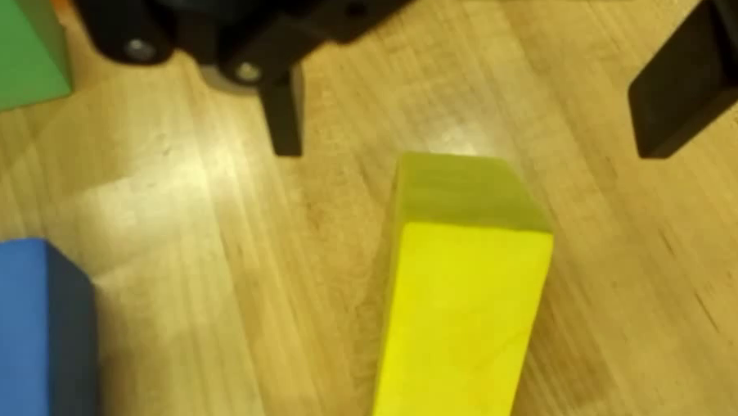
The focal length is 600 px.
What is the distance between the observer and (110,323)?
7.63 inches

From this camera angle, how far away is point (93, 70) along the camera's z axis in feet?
0.75

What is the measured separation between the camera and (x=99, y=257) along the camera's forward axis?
0.20m

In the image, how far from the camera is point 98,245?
0.668 ft

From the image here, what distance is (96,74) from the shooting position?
0.23m

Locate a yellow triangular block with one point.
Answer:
(460, 341)
